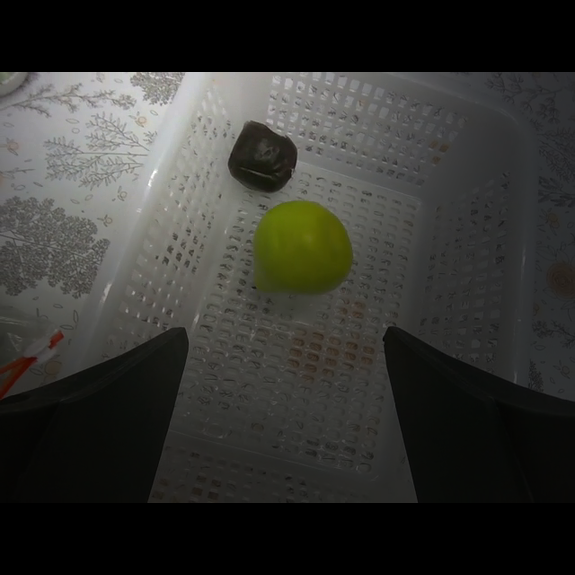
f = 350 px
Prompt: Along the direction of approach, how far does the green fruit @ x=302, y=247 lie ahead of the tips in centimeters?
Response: About 9.6 cm

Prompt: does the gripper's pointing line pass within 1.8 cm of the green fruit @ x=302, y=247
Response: No

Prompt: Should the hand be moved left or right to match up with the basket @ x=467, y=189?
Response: Right

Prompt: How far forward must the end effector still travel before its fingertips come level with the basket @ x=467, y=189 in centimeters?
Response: About 18.6 cm

